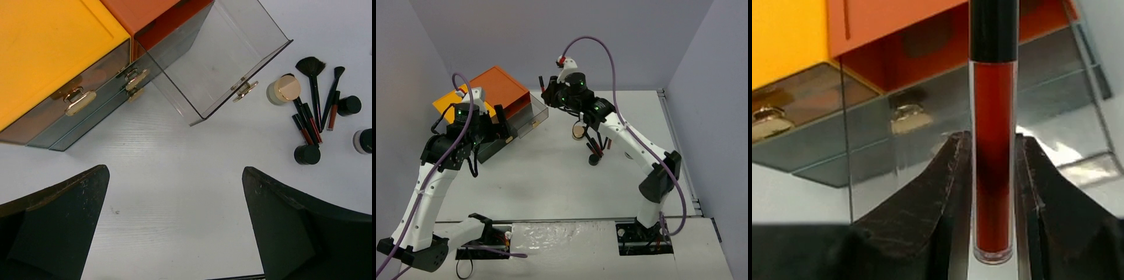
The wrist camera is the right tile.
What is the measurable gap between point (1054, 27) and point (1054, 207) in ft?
0.895

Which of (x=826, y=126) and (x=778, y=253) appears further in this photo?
(x=826, y=126)

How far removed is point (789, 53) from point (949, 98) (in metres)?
0.132

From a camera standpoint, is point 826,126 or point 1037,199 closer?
point 1037,199

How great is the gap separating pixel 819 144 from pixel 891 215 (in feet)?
1.277

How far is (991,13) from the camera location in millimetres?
114

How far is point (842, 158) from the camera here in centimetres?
50.6

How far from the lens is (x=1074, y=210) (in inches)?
3.35

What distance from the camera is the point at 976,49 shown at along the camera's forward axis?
0.121 metres

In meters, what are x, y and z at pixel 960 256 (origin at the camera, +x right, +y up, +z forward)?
(0.005, -0.023, 0.101)

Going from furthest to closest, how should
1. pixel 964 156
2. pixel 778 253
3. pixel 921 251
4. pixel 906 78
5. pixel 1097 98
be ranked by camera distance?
pixel 1097 98 > pixel 906 78 > pixel 964 156 > pixel 921 251 > pixel 778 253

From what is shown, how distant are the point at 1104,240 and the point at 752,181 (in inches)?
26.21

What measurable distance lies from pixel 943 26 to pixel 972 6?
0.881 feet

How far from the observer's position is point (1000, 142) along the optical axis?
0.130m

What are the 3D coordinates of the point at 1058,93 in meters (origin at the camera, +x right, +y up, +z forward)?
(0.111, 0.043, 0.439)

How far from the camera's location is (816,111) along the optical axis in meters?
0.396

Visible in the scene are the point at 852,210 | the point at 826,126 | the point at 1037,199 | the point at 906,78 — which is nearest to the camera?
the point at 1037,199

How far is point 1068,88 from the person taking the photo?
17.05 inches

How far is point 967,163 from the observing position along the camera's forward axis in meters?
0.121

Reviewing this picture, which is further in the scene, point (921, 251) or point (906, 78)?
point (906, 78)

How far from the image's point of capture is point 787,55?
34.8 cm

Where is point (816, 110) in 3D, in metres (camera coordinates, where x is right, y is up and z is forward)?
(-0.094, 0.024, 0.394)

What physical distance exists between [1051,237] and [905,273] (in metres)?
0.030
